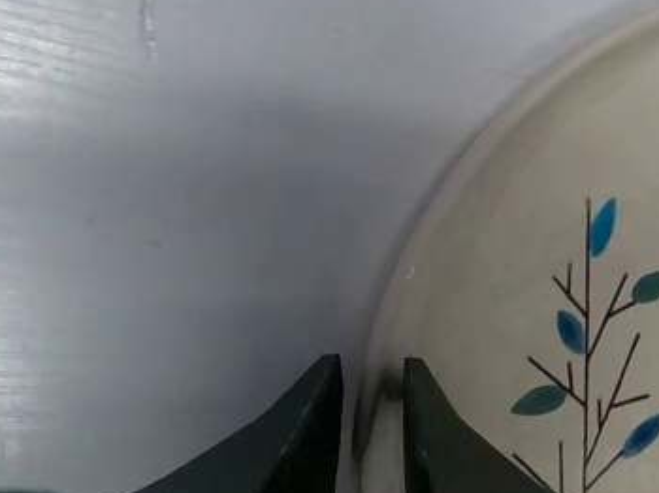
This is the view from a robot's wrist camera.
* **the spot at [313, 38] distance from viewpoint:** 5.5 inches
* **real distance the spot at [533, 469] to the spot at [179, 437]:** 3.1 inches
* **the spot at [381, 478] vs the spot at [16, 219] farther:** the spot at [381, 478]
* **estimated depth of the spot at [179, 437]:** 5.7 inches
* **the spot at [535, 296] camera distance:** 6.1 inches
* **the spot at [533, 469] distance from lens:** 6.4 inches
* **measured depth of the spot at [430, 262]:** 5.8 inches
